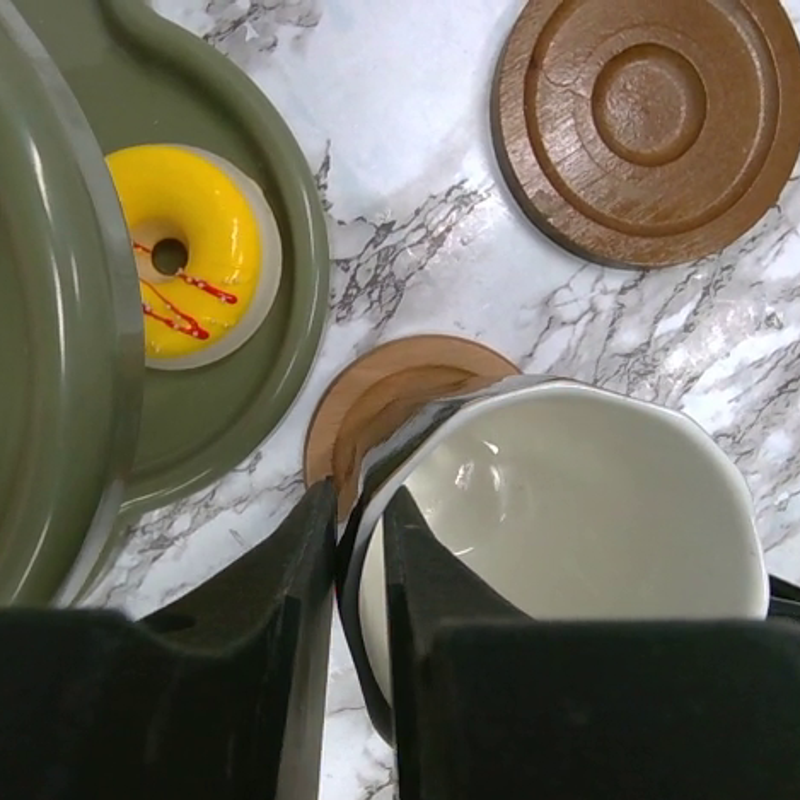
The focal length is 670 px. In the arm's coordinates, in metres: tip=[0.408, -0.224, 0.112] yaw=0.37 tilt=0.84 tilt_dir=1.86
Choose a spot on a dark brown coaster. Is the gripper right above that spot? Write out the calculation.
Dark brown coaster: at (649, 118)
Going straight down, the gripper lands at: (361, 501)
Gap right in the image ~ 0.103 m
Gap up in the image ~ 0.120 m
Image right, in the arm's axes = (cos(yaw), sin(yaw)) = (cos(0.37), sin(0.37)) = (0.932, 0.362)
Image up, in the arm's axes = (-sin(yaw), cos(yaw)) = (-0.362, 0.932)
Move = gap right * image right + gap up * image up = 0.103 * (0.932, 0.362) + 0.120 * (-0.362, 0.932) = (0.053, 0.149) m
Target = tip + move = (0.408, -0.224) + (0.053, 0.149) = (0.461, -0.075) m
Distance to move = sqrt(0.053**2 + 0.149**2) = 0.158 m
Lined up (within 0.02 m)? 0.158 >= 0.02, so no
